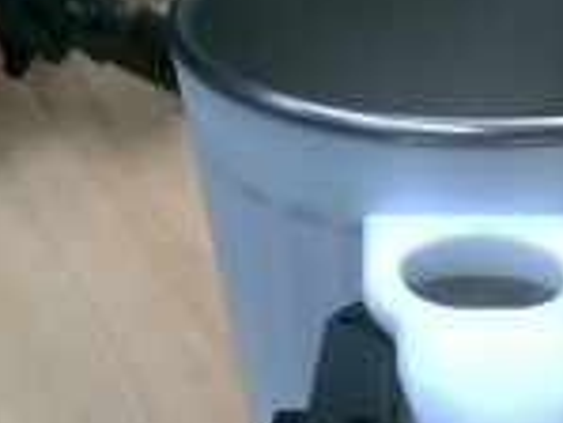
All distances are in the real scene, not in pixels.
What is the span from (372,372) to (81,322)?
0.639 feet

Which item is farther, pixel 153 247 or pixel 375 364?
pixel 153 247

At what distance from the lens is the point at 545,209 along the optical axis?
8.9cm

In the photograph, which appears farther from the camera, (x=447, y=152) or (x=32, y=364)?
(x=32, y=364)

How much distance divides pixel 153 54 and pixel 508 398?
0.25 metres

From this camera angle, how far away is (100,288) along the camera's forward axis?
0.27 m

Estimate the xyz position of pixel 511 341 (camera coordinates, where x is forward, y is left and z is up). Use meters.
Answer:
(0.073, -0.021, -0.012)

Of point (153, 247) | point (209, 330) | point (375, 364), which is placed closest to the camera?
point (375, 364)

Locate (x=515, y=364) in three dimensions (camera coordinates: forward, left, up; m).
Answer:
(0.072, -0.021, -0.014)

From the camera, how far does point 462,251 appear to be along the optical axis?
89 millimetres

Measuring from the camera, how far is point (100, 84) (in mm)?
348

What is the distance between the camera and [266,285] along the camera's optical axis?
113mm

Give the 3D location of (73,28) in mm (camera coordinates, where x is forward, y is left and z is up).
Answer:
(276, 63, 56)

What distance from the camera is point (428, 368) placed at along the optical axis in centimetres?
7.3

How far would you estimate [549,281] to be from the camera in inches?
3.40

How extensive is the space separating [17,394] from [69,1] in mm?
123

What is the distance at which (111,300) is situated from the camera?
0.26 metres

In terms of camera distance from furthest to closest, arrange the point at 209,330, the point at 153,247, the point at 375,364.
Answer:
1. the point at 153,247
2. the point at 209,330
3. the point at 375,364

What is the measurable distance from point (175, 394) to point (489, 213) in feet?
0.53

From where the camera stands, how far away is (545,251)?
86 mm

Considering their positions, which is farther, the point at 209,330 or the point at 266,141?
the point at 209,330

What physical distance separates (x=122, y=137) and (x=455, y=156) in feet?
0.81
